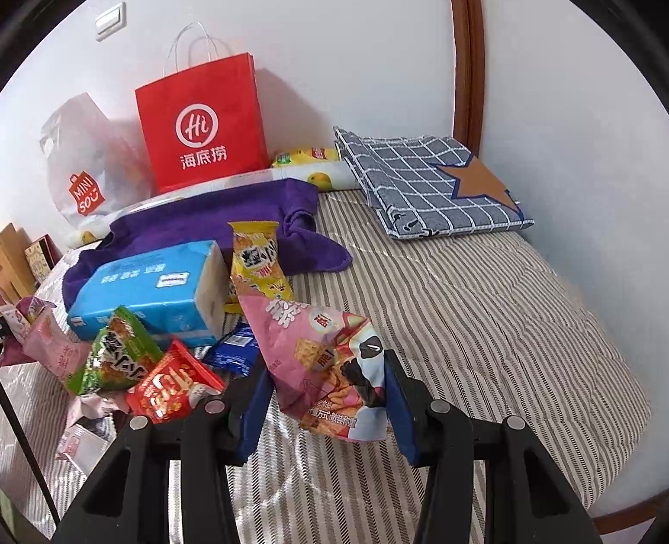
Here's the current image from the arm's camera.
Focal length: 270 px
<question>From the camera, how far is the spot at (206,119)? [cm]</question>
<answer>37.6 cm or so.</answer>
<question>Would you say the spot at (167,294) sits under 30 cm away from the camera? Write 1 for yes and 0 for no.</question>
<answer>1</answer>
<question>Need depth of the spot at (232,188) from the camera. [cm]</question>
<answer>I'd estimate 40.6 cm.</answer>
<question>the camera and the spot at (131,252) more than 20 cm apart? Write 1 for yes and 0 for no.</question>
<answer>1</answer>
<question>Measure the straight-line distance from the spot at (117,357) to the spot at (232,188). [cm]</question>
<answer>They're about 33.8 cm apart.</answer>
